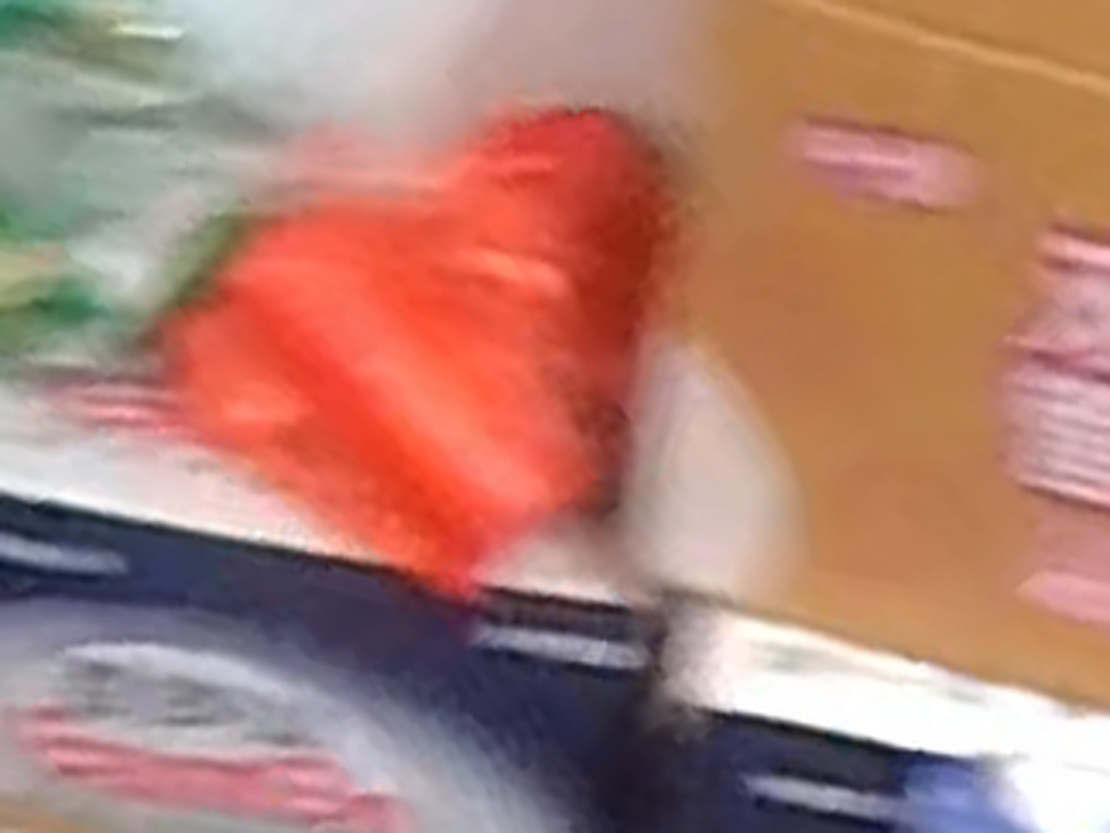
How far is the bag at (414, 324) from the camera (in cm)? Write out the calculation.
Opposite edges: (158, 351), (640, 351)
True size ≈ 18.0 cm
Size in the image = 640 - 158 = 482 px
Focal length ≈ 2520 px
Distance = focal length · true size / size in the image = 2520 · 18.0 / 482 = 94.1 cm
